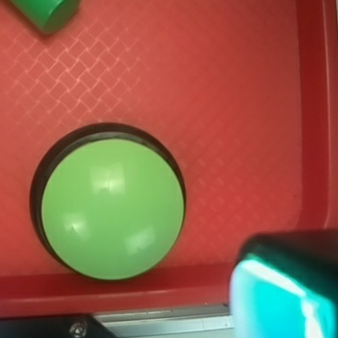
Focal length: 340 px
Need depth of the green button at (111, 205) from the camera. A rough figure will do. 17 cm
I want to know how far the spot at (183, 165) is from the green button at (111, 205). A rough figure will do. 6 cm
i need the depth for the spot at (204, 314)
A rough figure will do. 22 cm
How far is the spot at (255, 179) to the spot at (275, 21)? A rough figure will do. 10 cm
